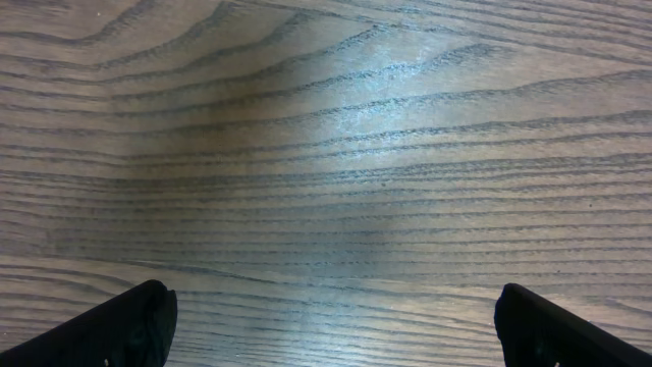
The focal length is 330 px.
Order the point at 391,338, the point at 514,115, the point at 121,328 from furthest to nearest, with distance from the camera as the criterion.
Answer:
1. the point at 391,338
2. the point at 514,115
3. the point at 121,328

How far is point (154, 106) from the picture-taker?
14.3 centimetres

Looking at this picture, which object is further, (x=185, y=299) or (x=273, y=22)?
(x=185, y=299)

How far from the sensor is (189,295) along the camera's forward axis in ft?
0.535

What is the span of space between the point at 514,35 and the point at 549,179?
72 millimetres

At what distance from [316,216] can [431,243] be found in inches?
2.36

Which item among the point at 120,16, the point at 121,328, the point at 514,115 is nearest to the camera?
the point at 121,328

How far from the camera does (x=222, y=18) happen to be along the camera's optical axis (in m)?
0.138

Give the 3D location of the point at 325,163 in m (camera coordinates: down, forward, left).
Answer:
(-0.010, 0.154, 0.001)

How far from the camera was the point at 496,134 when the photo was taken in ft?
0.517

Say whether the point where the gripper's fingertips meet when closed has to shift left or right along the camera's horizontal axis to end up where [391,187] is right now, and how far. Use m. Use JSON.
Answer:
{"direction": "right", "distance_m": 0.032}

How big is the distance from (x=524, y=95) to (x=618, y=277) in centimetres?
11.7

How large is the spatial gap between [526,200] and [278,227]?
0.408ft

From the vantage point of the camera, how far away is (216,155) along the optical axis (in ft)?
0.491

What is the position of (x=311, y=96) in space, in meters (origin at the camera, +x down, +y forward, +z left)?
(-0.039, 0.147, 0.007)

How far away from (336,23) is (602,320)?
0.704 feet

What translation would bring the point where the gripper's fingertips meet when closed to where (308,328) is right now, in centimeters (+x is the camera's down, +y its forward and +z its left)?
(4.1, 7.6, 0.9)

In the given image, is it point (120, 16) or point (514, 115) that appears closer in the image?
point (120, 16)

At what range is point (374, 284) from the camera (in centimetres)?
16.9

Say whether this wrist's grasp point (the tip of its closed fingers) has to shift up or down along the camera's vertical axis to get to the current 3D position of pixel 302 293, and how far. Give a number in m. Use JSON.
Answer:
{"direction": "down", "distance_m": 0.021}

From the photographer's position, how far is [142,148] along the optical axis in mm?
146

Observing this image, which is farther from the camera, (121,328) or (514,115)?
(514,115)

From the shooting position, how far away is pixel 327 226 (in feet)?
0.527

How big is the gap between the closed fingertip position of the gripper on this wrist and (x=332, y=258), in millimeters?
69

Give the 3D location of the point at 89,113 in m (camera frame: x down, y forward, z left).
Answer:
(-0.031, 0.142, 0.103)

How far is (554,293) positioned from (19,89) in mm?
275

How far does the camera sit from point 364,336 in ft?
0.575
